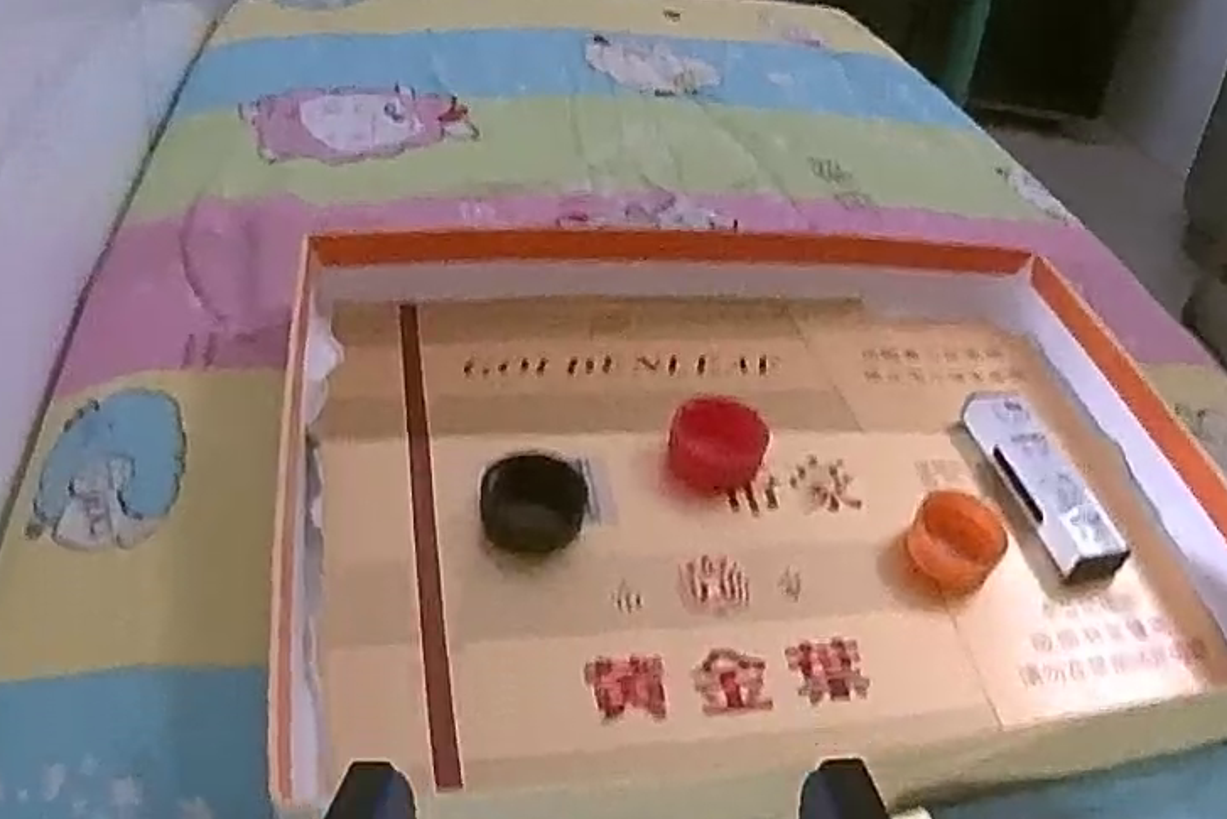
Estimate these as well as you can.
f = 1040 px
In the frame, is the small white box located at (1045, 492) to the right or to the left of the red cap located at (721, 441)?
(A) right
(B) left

A

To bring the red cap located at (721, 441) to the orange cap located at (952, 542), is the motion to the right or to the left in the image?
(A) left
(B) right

B

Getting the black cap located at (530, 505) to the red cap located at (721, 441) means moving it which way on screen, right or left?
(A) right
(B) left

A

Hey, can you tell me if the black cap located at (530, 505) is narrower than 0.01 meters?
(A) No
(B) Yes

A

